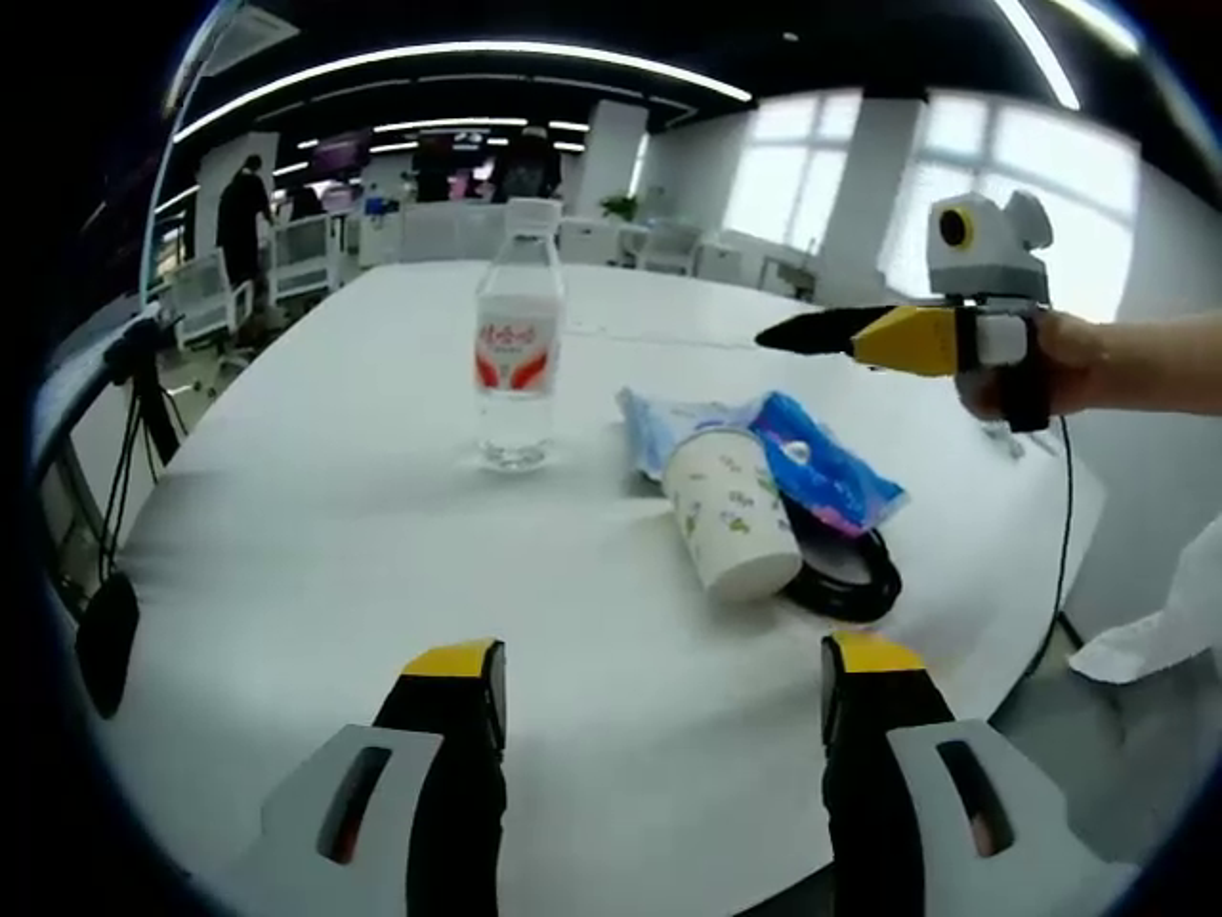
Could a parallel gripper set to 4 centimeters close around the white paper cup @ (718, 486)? No.
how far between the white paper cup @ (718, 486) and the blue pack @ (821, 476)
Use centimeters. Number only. 11.3
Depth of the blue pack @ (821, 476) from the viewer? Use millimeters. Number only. 276
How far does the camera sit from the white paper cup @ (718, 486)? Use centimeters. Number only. 20.6
